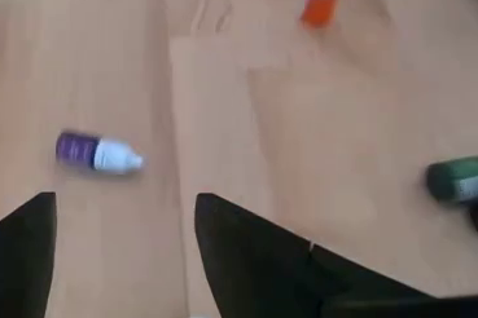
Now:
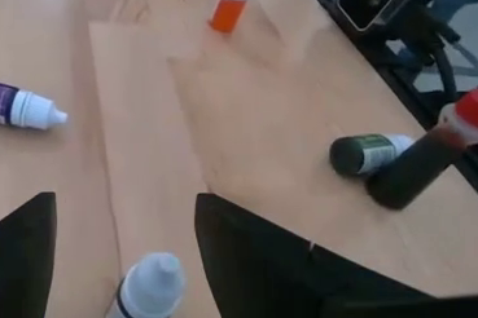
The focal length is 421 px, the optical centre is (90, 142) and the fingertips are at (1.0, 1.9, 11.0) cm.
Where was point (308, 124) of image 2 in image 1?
[409, 144]
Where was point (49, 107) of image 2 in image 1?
[126, 154]
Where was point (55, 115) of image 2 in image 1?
[131, 161]
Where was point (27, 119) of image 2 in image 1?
[108, 168]
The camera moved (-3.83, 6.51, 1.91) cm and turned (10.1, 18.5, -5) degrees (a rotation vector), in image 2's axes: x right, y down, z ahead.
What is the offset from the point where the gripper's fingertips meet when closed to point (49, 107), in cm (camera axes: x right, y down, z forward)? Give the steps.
Same point in image 1: (126, 154)
Lens distortion: small
Corrected for the turn = (126, 154) rotated by (-10.1, -18.5, 5) degrees = (-18, 228)
Parallax in y = 228 - 107 = 121 px
Pixels from centre = 228 - 142 = 86 px
Depth = (focal length · move down - pixels from centre · move ahead) / parallax = (421 · 6.51 - 86 · 1.91) / 121 = (2740.71 - 164.26) / 121 = 2576.45 / 121 = 21.3 cm
Right of the camera = (x - centre x) · depth / focal length = (49 - 90) · 21.3 / 421 = -2.1 cm
Down from the camera = (y - centre y) · depth / focal length = (107 - 142) · 21.3 / 421 = -1.8 cm
From the fingertips = (right, down, depth) - fingertips = (-2.1, -1.8, 21.3) - (1.0, 1.9, 11.0) = (-3.1, -3.7, 10.3) cm
Between the fingers? no
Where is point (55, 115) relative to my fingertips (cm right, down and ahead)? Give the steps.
Same point in image 1: (131, 161)
Lens distortion: small
Corrected for the turn = (131, 161) rotated by (-10.1, -18.5, 5) degrees = (-13, 236)
Parallax in y = 236 - 115 = 121 px
Pixels from centre = 236 - 142 = 94 px
Depth = (focal length · move down - pixels from centre · move ahead) / parallax = (421 · 6.51 - 94 · 1.91) / 121 = (2740.71 - 179.54) / 121 = 2561.17 / 121 = 21.2 cm
Right of the camera = (x - centre x) · depth / focal length = (55 - 90) · 21.2 / 421 = -1.8 cm
Down from the camera = (y - centre y) · depth / focal length = (115 - 142) · 21.2 / 421 = -1.4 cm
From the fingertips = (right, down, depth) - fingertips = (-1.8, -1.4, 21.2) - (1.0, 1.9, 11.0) = (-2.8, -3.3, 10.2) cm
Between the fingers? no
